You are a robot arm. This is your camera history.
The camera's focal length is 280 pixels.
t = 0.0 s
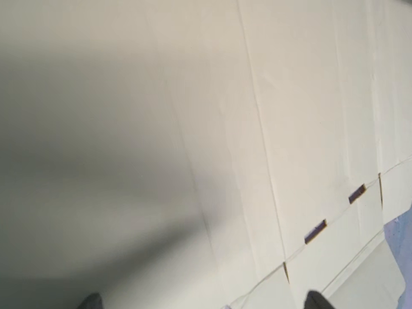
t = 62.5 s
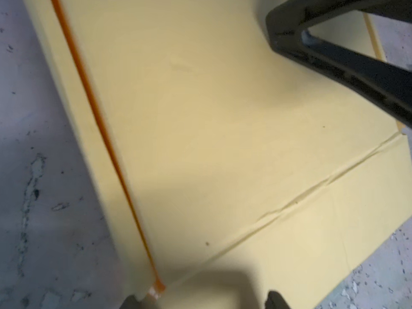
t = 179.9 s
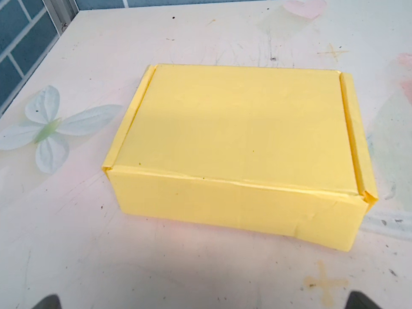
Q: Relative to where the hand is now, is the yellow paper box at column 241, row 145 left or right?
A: I'm going with right.
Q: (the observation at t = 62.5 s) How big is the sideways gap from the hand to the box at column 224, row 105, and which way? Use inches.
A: That's 0.4 inches right.
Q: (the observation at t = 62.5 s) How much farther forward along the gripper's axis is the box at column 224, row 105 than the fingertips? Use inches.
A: 1.5 inches or so.
